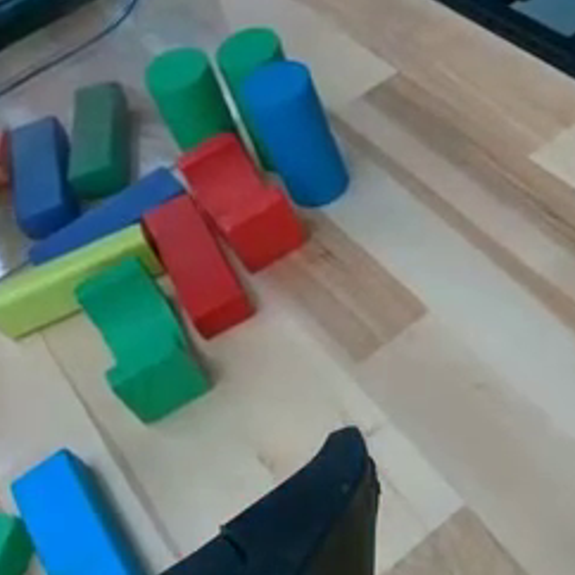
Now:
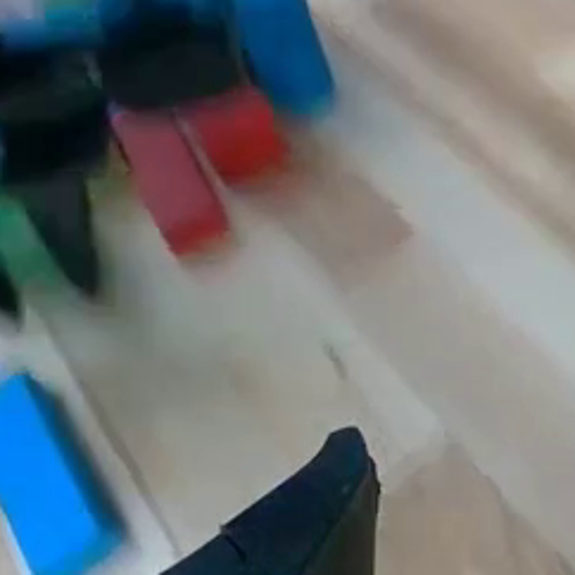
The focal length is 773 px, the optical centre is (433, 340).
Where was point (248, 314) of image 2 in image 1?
[273, 393]
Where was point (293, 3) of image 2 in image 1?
[308, 103]
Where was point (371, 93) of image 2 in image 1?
[382, 180]
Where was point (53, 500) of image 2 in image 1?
[98, 574]
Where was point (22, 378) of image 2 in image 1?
[64, 455]
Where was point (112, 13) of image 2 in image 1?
moved
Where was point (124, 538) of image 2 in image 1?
out of view
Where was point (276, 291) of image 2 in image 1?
[299, 370]
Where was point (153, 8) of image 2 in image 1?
moved
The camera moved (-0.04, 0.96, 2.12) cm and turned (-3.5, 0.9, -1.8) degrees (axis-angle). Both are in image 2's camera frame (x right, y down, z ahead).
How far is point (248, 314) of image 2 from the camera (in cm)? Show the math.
Match in image 1: (273, 393)
Lens distortion: small
Without the rotation = (273, 393) rotated by (3.5, -0.9, 1.8) degrees = (260, 341)
Shift in y = 341 − 314 = 27 px
Pixels from centre = 341 − 340 = 1 px
Depth = (focal length × move down − pixels from centre × move ahead) ÷ shift = (773 × 0.96 − 1 × 2.12) ÷ 27 = (742.08 − 2.12) ÷ 27 = 739.96 ÷ 27 = 27.4 cm
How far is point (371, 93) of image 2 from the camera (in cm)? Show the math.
Match in image 1: (382, 180)
Lens distortion: small
Without the rotation = (382, 180) rotated by (3.5, -0.9, 1.8) degrees = (375, 128)
Shift in y = 128 − 93 = 35 px
Pixels from centre = 128 − 340 = -212 px
Depth = (focal length × move down − pixels from centre × move ahead) ÷ shift = (773 × 0.96 − (-212) × 2.12) ÷ 35 = (742.08 − (-449.44)) ÷ 35 = 1191.52 ÷ 35 = 34.0 cm
